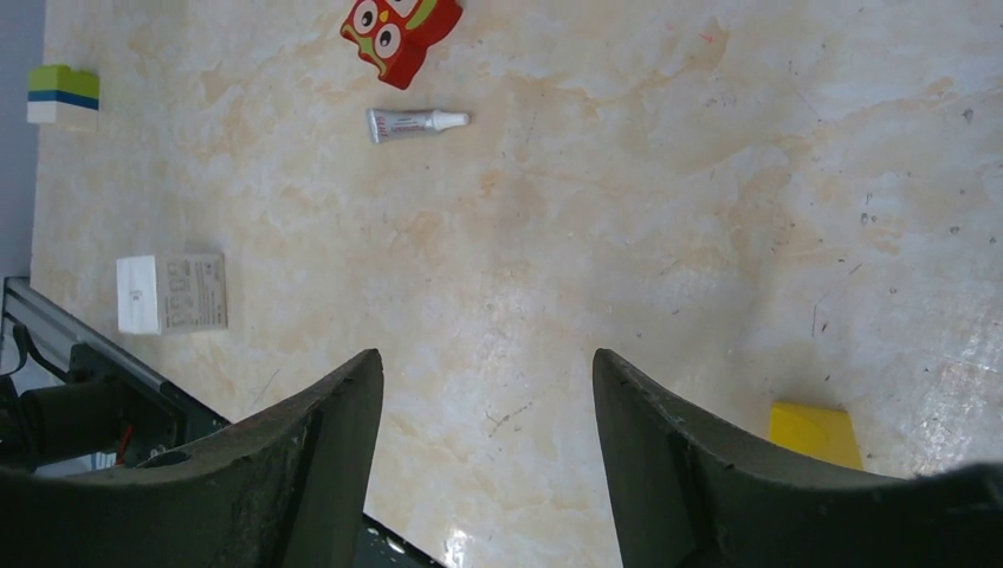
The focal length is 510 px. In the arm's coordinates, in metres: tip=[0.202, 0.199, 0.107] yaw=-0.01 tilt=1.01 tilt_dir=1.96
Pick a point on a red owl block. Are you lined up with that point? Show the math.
Red owl block: at (395, 28)
Where the gripper would land, going straight down: (602, 338)
Error right in the picture ≈ -0.103 m
Error up in the picture ≈ 0.157 m
Picture right, in the arm's axes = (cos(yaw), sin(yaw)) = (cos(-0.01), sin(-0.01)) = (1.000, -0.010)
Picture up, in the arm's axes = (-sin(yaw), cos(yaw)) = (0.010, 1.000)
Move = error right × picture right + error up × picture up = -0.103 × (1.000, -0.010) + 0.157 × (0.010, 1.000) = (-0.101, 0.158) m
Target = tip + move = (0.202, 0.199) + (-0.101, 0.158) = (0.101, 0.357) m
Length of the move = √((-0.101)² + 0.158²) = 0.188 m
Lined up (within 0.02 m)? 0.188 ≥ 0.02, so no
